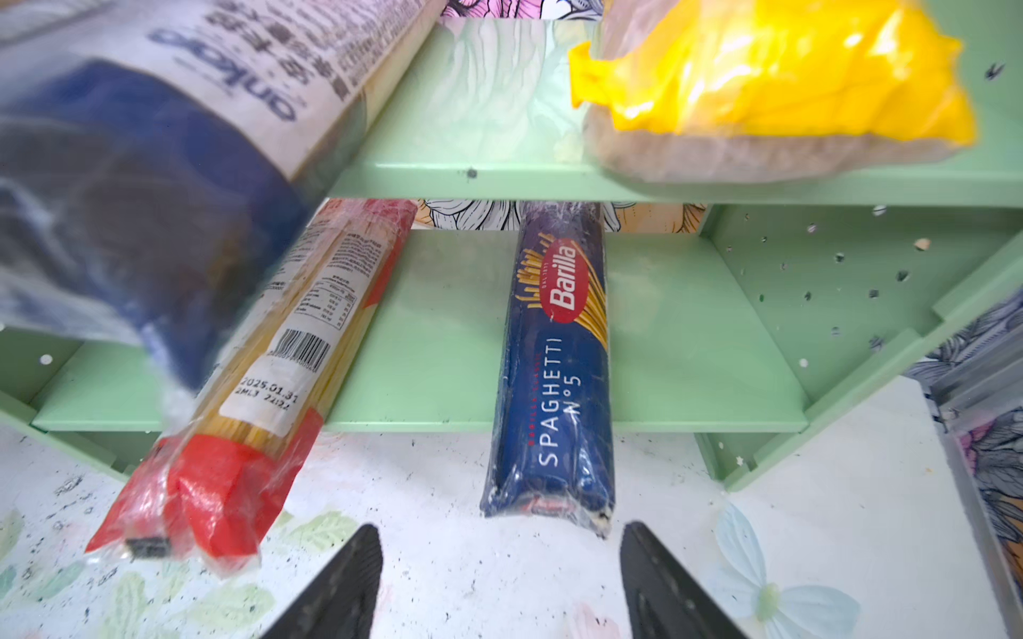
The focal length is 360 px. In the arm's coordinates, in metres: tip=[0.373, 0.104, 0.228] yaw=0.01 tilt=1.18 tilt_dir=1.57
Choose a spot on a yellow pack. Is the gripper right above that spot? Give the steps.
Yellow pack: at (776, 73)
Where the gripper would land: (493, 623)
Offset right in the image ≈ 0.056 m
Offset up in the image ≈ 0.062 m
Image right, in the arm's axes = (cos(yaw), sin(yaw)) = (cos(0.01), sin(0.01)) = (1.000, 0.010)
Image up, in the arm's axes = (-sin(yaw), cos(yaw)) = (-0.010, 1.000)
Move = offset right × image right + offset up × image up = 0.056 × (1.000, 0.010) + 0.062 × (-0.010, 1.000) = (0.055, 0.063) m
New position = tip + move = (0.373, 0.104) + (0.055, 0.063) = (0.428, 0.167) m
Length of the move = √(0.055² + 0.063²) = 0.084 m
Lined up (within 0.02 m)? 0.084 ≥ 0.02, so no
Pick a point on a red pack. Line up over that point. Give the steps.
Red pack: at (265, 398)
Where the gripper would land: (493, 623)
Offset right in the image ≈ -0.119 m
Offset up in the image ≈ 0.077 m
Image right, in the arm's axes = (cos(yaw), sin(yaw)) = (cos(0.01), sin(0.01)) = (1.000, 0.010)
Image up, in the arm's axes = (-sin(yaw), cos(yaw)) = (-0.010, 1.000)
Move = offset right × image right + offset up × image up = -0.119 × (1.000, 0.010) + 0.077 × (-0.010, 1.000) = (-0.120, 0.076) m
New position = tip + move = (0.373, 0.104) + (-0.120, 0.076) = (0.253, 0.180) m
Length of the move = √((-0.120)² + 0.076²) = 0.142 m
Lined up before the move (within 0.02 m)? 0.142 ≥ 0.02, so no
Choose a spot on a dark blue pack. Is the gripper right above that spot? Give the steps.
Dark blue pack: at (558, 360)
Where the gripper would land: (493, 623)
Offset right in the image ≈ 0.034 m
Offset up in the image ≈ 0.095 m
Image right, in the arm's axes = (cos(yaw), sin(yaw)) = (cos(0.01), sin(0.01)) = (1.000, 0.010)
Image up, in the arm's axes = (-sin(yaw), cos(yaw)) = (-0.010, 1.000)
Move = offset right × image right + offset up × image up = 0.034 × (1.000, 0.010) + 0.095 × (-0.010, 1.000) = (0.033, 0.095) m
New position = tip + move = (0.373, 0.104) + (0.033, 0.095) = (0.406, 0.199) m
Length of the move = √(0.033² + 0.095²) = 0.101 m
Lined up (within 0.02 m)? 0.101 ≥ 0.02, so no
